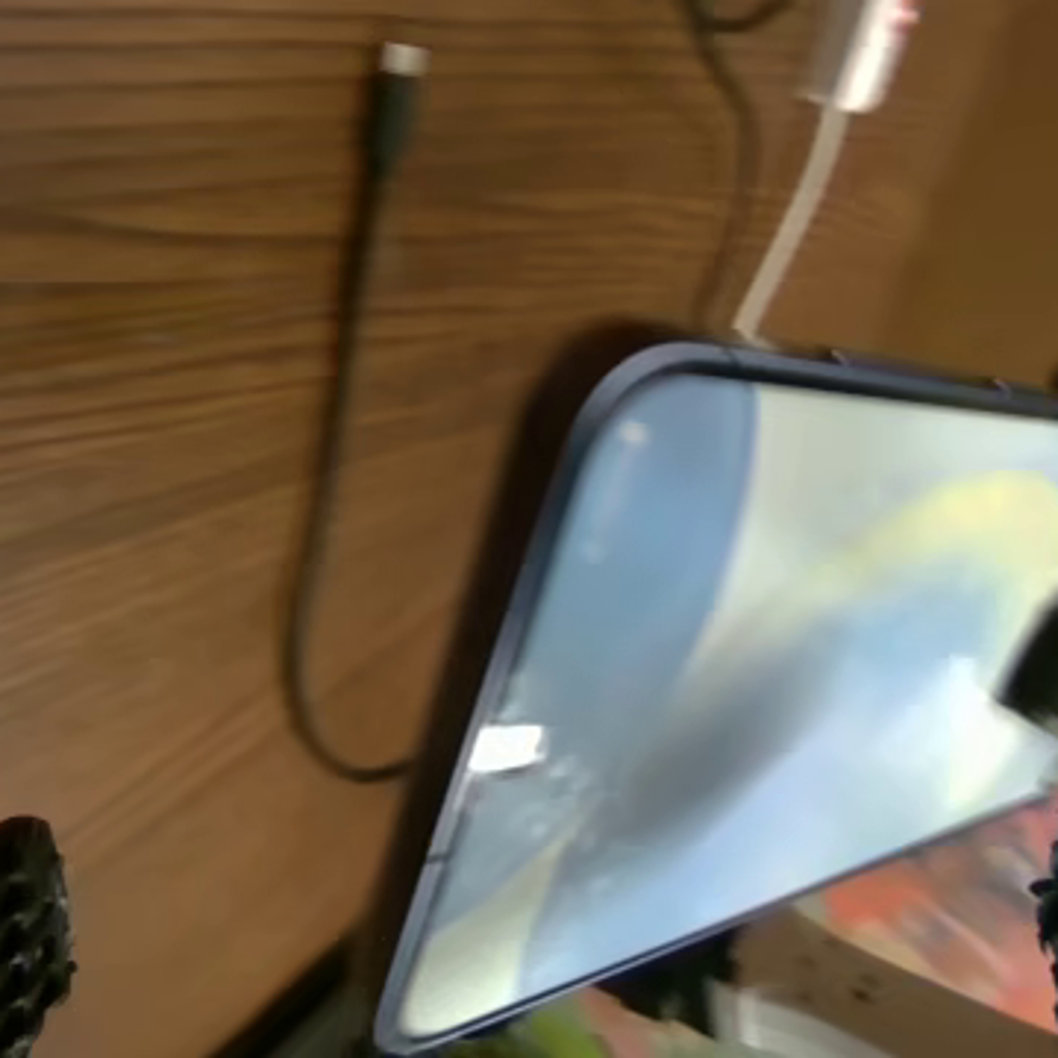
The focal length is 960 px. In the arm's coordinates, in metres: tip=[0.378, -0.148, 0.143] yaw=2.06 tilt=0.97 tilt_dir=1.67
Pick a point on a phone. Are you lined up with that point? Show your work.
Phone: pixel (724, 730)
Where the gripper would land if lowered straight down: (519, 869)
Error right in the image ≈ 0.023 m
Error up in the image ≈ 0.006 m
Image right, in the arm's axes = (cos(yaw), sin(yaw)) = (cos(2.06), sin(2.06)) = (-0.470, 0.883)
Image up, in the arm's axes = (-sin(yaw), cos(yaw)) = (-0.883, -0.470)
Move = error right · image right + error up · image up = 0.023 · (-0.470, 0.883) + 0.006 · (-0.883, -0.470) = (-0.016, 0.017) m
Target = tip + move = (0.378, -0.148) + (-0.016, 0.017) = (0.362, -0.131) m
Length of the move = √((-0.016)² + 0.017²) = 0.023 m
Lined up (within 0.02 m)? 0.023 ≥ 0.02, so no
